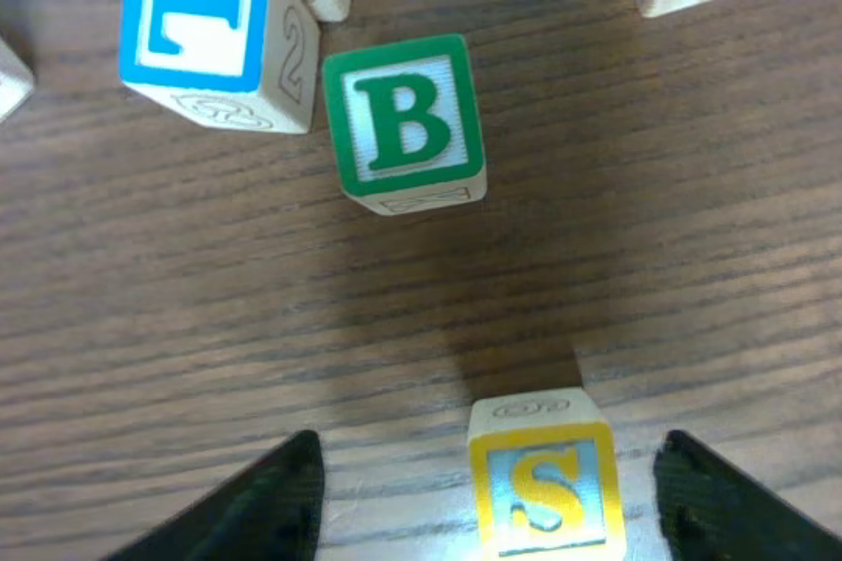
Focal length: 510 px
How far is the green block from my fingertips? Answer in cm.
7.5 cm
